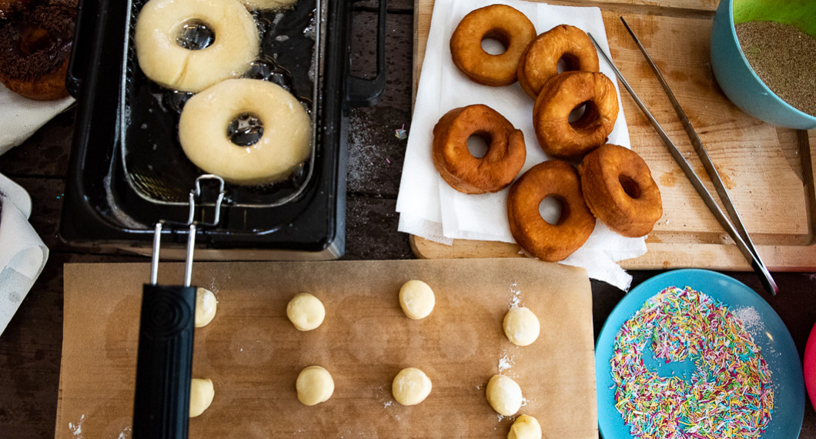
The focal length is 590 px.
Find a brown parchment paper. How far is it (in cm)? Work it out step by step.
Location: (341, 348)
Endpoints: (64, 348), (590, 348)
Span in the image = 590 − 64 = 526 px
Real span ≈ 42.9 cm
Depth = focal length × real span / span in the image = 590 × 42.9 / 526 = 48.1 cm
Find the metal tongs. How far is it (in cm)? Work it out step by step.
Location: (707, 164)
Endpoints: (621, 17), (775, 293)
Span in the image = √((775 − 621)² + (293 − 17)²) = 316 px
Real span ≈ 26.9 cm
Depth = focal length × real span / span in the image = 590 × 26.9 / 316 = 50.2 cm
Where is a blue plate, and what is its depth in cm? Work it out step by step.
Location: (757, 328)
Endpoints: (600, 334), (799, 359)
Span in the image = √((799 − 600)² + (359 − 334)²) = 201 px
Real span ≈ 17.1 cm
Depth = focal length × real span / span in the image = 590 × 17.1 / 201 = 50.2 cm
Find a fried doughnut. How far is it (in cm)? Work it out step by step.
Location: (259, 153)
Endpoints: (178, 124), (311, 139)
Span in the image = √((311 − 178)² + (139 − 124)²) = 134 px
Real span ≈ 9.5 cm
Depth = focal length × real span / span in the image = 590 × 9.5 / 134 = 41.8 cm
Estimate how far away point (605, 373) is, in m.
0.49
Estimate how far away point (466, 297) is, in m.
0.48
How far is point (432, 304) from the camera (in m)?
0.47
